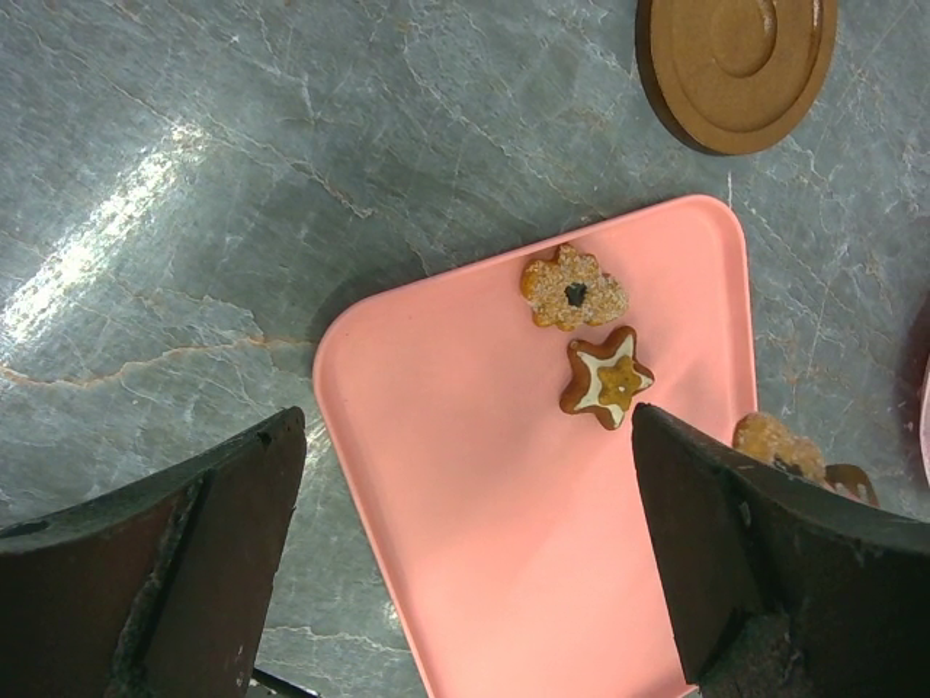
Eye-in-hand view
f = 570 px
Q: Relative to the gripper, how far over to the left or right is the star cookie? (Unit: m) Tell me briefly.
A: Roughly 0.067 m right for the star cookie.
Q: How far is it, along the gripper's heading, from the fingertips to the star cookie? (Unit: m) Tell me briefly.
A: 0.085 m more.
